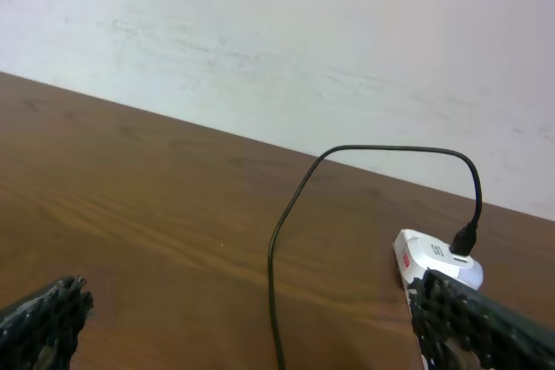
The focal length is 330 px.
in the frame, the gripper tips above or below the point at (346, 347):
above
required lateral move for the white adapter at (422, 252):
right
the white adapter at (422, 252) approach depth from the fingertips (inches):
8
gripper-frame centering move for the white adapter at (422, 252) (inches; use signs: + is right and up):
[7, -5]
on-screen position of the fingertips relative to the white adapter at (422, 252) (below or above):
below
